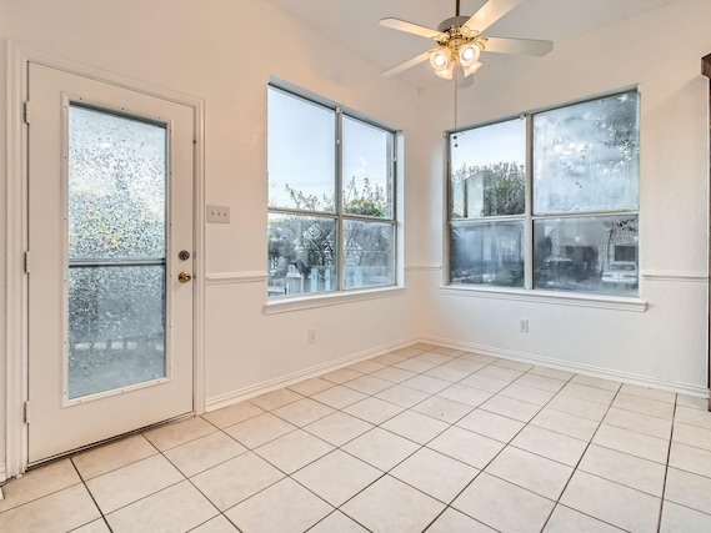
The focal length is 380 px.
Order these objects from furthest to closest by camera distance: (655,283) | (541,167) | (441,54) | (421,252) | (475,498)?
(421,252)
(541,167)
(655,283)
(441,54)
(475,498)

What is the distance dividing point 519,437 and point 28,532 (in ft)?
7.73

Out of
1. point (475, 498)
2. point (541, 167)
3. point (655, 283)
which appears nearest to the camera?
point (475, 498)

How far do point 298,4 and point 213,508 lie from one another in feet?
11.0

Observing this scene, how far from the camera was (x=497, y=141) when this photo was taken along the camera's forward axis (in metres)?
3.96

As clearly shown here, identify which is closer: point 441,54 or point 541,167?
point 441,54

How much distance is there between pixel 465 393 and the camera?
290 centimetres

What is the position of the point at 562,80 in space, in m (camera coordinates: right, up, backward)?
(1.89, 1.69, -3.40)

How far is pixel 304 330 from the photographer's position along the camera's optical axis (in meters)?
3.27

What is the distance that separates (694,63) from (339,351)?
12.0ft

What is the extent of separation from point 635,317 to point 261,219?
10.3 feet

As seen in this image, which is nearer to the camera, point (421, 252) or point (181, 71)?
point (181, 71)

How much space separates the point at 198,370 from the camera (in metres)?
2.55

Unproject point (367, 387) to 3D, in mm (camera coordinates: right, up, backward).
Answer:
(104, -983, -3052)

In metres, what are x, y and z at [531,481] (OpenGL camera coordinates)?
(0.85, -1.03, -1.79)

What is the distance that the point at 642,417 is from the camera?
2.47 m

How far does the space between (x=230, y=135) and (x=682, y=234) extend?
3.48 metres

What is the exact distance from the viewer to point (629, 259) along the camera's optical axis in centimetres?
320

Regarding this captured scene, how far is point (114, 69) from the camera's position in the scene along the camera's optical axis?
2168 mm

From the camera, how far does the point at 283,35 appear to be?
9.88 ft

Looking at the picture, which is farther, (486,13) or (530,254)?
(530,254)

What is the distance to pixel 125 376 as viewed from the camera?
225 cm

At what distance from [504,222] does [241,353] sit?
2.87m
